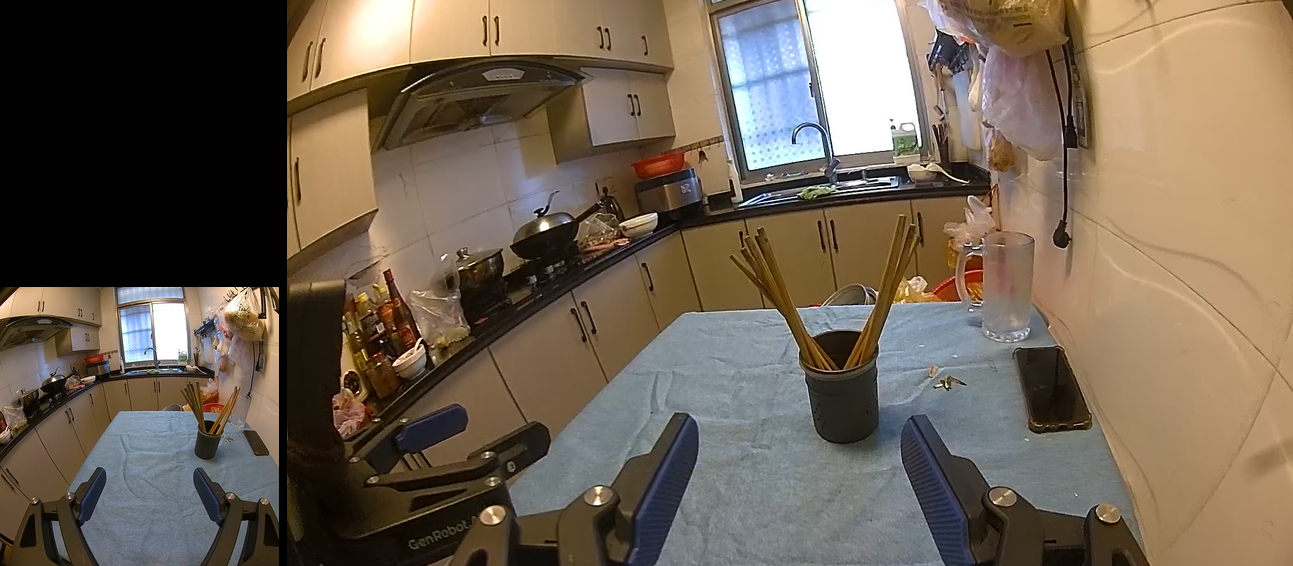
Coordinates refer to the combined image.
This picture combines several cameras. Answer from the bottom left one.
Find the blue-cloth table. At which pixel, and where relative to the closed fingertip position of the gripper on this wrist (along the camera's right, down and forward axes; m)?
[149,491], offset (0.014, 0.119, 0.174)

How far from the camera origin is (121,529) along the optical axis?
0.216 metres

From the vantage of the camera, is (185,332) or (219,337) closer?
(219,337)

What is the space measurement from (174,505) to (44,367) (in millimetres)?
1811

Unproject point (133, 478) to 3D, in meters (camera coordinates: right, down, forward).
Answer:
(-0.019, 0.142, 0.342)

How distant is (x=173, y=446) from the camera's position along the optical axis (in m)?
0.439

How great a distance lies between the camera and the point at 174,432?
51.5 centimetres

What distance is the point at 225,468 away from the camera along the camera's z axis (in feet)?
1.047

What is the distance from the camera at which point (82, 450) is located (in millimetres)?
1284

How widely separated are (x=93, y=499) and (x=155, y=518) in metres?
0.223

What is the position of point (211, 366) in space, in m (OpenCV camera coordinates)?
(0.888, -0.779, 1.366)

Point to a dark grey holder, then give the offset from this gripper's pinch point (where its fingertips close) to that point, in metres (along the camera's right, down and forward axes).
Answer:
(208, 444), offset (0.188, 0.009, 0.212)

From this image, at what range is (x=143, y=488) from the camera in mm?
309

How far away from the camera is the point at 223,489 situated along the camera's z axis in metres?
0.263

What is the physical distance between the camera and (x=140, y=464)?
38.5 cm

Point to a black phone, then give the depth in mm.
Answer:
[255,442], 372 mm

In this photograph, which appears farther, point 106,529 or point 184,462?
point 184,462

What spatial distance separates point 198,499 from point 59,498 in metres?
1.145

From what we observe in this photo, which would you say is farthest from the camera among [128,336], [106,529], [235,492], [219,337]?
[128,336]

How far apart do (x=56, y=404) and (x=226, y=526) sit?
3.875 ft
